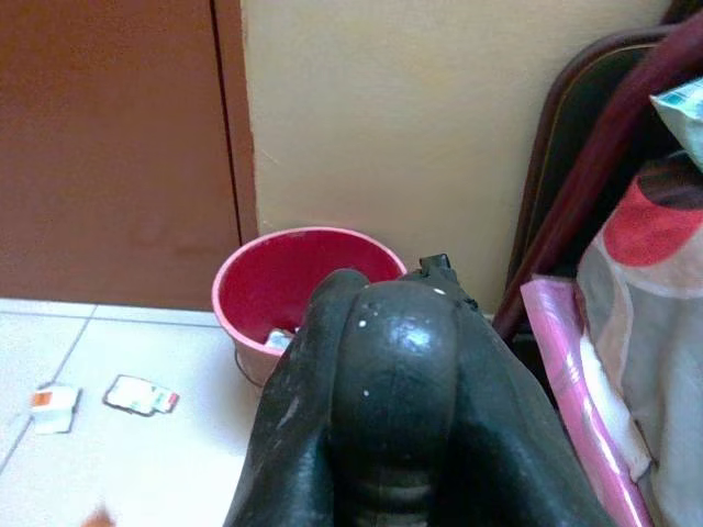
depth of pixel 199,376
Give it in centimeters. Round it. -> approx. 88 cm
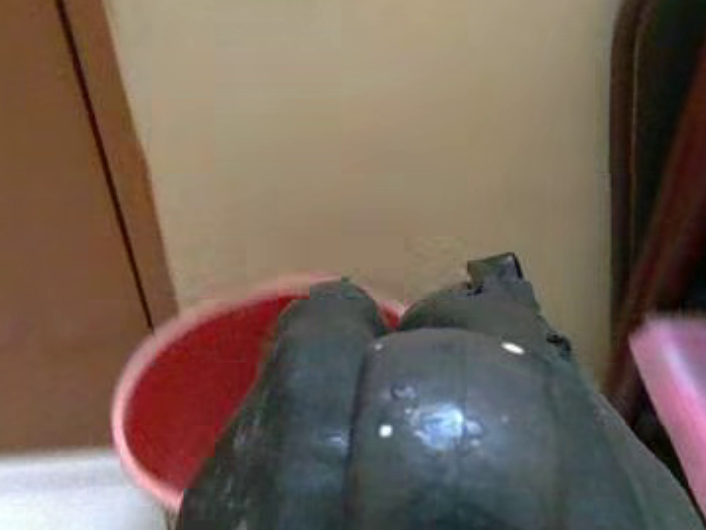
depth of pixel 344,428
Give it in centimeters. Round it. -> approx. 6 cm
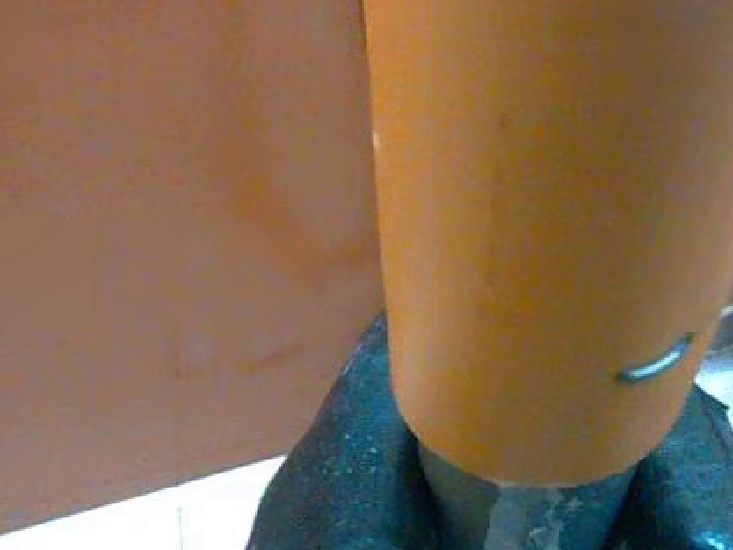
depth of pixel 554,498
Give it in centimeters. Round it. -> approx. 6 cm
